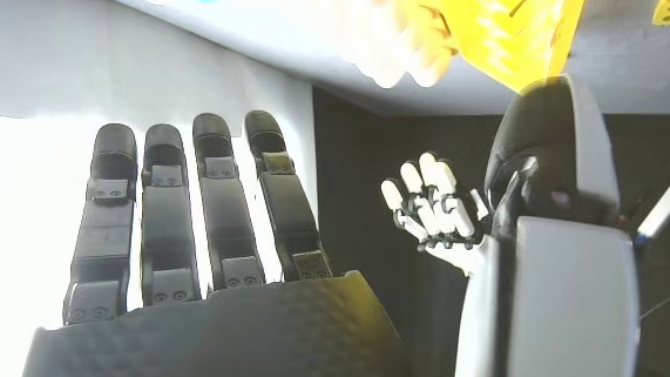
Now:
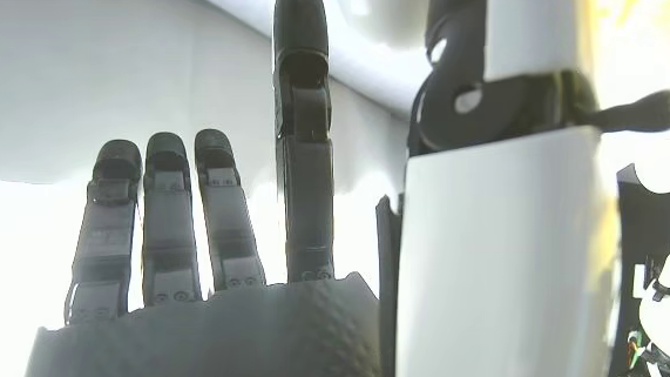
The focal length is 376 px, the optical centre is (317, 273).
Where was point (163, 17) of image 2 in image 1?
[82, 12]
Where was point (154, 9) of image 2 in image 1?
[75, 8]
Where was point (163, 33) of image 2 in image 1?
[83, 23]
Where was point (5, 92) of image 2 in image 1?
out of view
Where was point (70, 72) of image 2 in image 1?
[23, 51]
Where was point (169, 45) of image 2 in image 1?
[88, 31]
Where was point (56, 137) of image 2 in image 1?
[18, 92]
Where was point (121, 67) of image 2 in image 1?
[56, 47]
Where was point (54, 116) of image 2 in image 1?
[15, 79]
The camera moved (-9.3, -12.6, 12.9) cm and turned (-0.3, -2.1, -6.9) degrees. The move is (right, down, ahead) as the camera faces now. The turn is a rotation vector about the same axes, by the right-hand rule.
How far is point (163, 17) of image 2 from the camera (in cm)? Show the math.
Same point in image 1: (82, 12)
Lens distortion: too large to triangulate
Estimated depth ~ 25.9 cm
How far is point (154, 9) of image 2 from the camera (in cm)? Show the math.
Same point in image 1: (75, 8)
Lens distortion: too large to triangulate
Estimated depth ~ 25.4 cm
